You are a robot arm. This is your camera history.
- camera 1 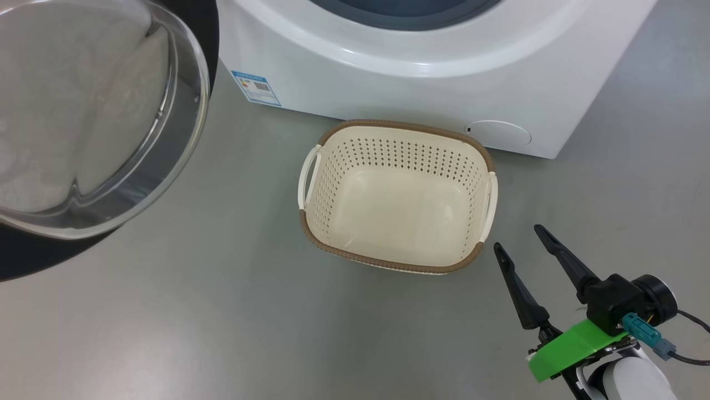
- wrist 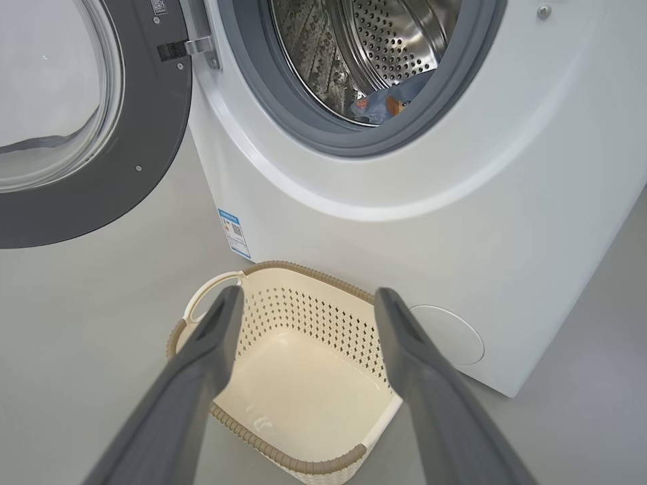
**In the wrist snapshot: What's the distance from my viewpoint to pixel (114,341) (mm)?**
551 millimeters.

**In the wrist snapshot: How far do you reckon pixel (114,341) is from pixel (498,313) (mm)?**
594 millimeters.

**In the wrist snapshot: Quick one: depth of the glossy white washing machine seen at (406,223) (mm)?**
367 millimeters.

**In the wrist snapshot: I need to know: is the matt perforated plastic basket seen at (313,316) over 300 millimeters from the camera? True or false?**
True.

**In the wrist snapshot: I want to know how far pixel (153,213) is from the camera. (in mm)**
878 millimeters.

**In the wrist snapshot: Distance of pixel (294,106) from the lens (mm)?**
433 millimeters.

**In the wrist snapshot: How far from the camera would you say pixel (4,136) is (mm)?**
323 millimeters.

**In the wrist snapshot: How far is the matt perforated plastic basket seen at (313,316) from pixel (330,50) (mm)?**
447 millimeters.

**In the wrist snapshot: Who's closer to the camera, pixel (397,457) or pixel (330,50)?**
Pixel (397,457).

